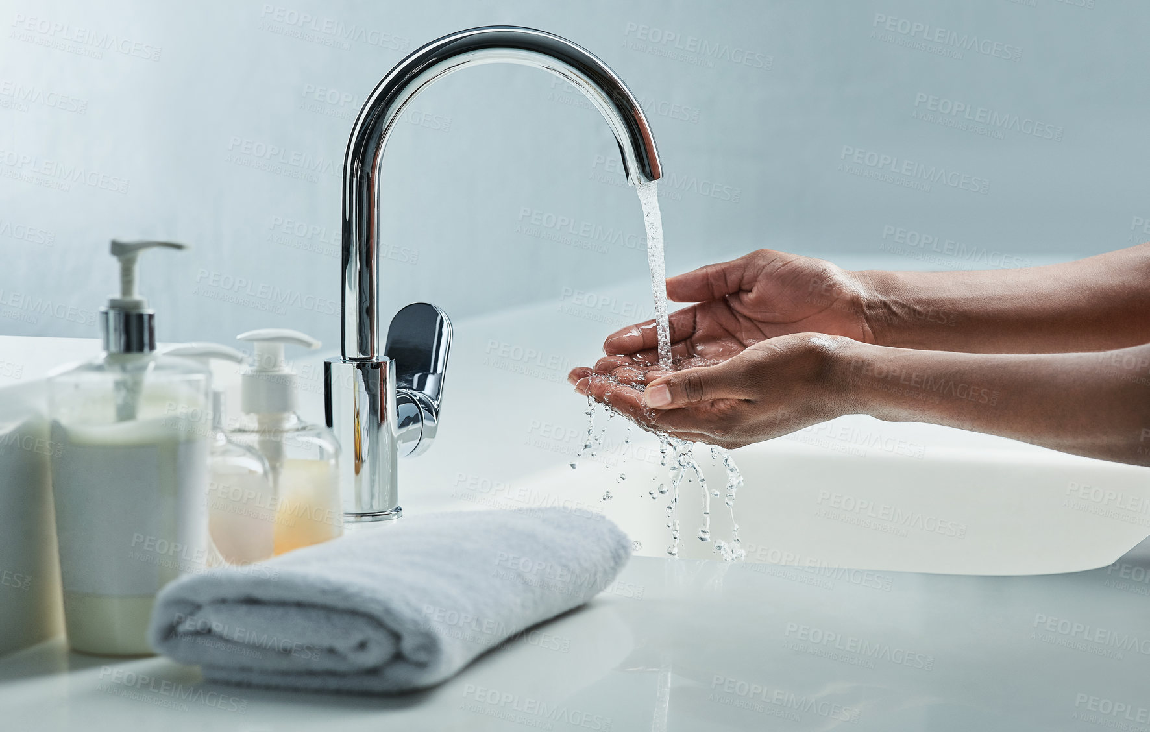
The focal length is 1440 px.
Input: Give the range difference of the curved faucet spout located at (407, 91) relative to the soap dispenser bottle located at (128, 472). In inches, please. Digits only.
Output: 8.1
Input: Depth order question: does the folded grey towel located at (387, 601) come after the white pump nozzle located at (272, 370) going away from the camera? Yes or no?
Output: No
Input: Which of the point at (358, 459) and the point at (26, 431) is at the greater distance from the camera?
Output: point at (358, 459)
Input: Between the curved faucet spout located at (407, 91) and the soap dispenser bottle located at (128, 472), how far is it? In inches, please. Digits only.
Output: 12.5
Input: Give the depth of the point at (89, 383) relative to the camera. In inches, please. Digits only.
Output: 26.2
Input: Could you work out the distance between the folded grey towel located at (387, 601) and the white pump nozzle located at (272, 370)? In inches, please. Digits only.
Output: 7.4
